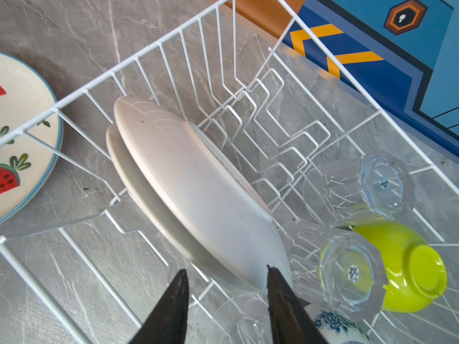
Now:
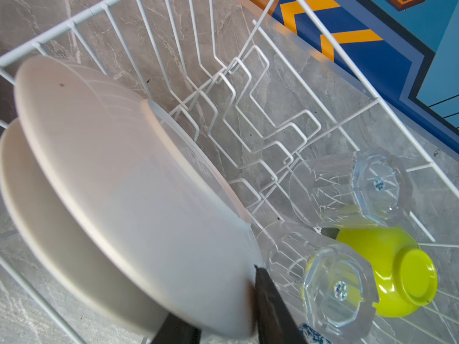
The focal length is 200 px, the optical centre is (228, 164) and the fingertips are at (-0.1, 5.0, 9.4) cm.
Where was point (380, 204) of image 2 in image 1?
[386, 200]
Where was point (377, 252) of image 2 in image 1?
[386, 248]
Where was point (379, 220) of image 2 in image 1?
[386, 213]
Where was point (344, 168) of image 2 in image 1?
[352, 169]
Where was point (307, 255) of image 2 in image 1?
[322, 245]
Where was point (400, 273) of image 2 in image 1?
[410, 268]
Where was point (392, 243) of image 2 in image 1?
[401, 240]
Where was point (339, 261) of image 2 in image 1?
[350, 247]
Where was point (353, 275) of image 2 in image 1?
[363, 260]
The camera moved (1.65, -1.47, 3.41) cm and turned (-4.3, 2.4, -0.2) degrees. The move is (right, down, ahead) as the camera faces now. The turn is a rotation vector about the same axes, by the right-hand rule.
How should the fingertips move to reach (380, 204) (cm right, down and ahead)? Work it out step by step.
In image 1: (386, 200)
Lens distortion: small
Without the rotation = (386, 200) rotated by (4.3, -2.4, 0.2) degrees = (371, 184)
Parallax in y = 184 - 204 = -20 px
Pixels from centre = 184 - 164 = 20 px
Depth = (focal length × move down - pixels from centre × move ahead) / parallax = (200 × (-1.47) - 20 × 3.41) / (-20) = (-294 - 68.2) / (-20) = -362.2 / (-20) = 18.1 cm
Right of the camera ≈ 13.8 cm
Down from the camera ≈ 3.4 cm
Offset = (right, down, depth) - fingertips = (13.8, 3.4, 18.1) - (-0.1, 5.0, 9.4) = (13.9, -1.6, 8.7) cm
Would closing now pinch that exact spot? no
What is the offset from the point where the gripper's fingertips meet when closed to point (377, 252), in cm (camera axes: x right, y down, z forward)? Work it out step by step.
In image 1: (386, 248)
Lens distortion: small
Without the rotation = (386, 248) rotated by (4.3, -2.4, 0.2) degrees = (369, 229)
Parallax in y = 229 - 252 = -23 px
Pixels from centre = 229 - 164 = 65 px
Depth = (focal length × move down - pixels from centre × move ahead) / parallax = (200 × (-1.47) - 65 × 3.41) / (-23) = (-294 - 221.65) / (-23) = -515.65 / (-23) = 22.4 cm
Right of the camera ≈ 16.8 cm
Down from the camera ≈ 9.2 cm
Offset = (right, down, depth) - fingertips = (16.8, 9.2, 22.4) - (-0.1, 5.0, 9.4) = (16.9, 4.2, 13.0) cm
Would closing now pinch that exact spot? no
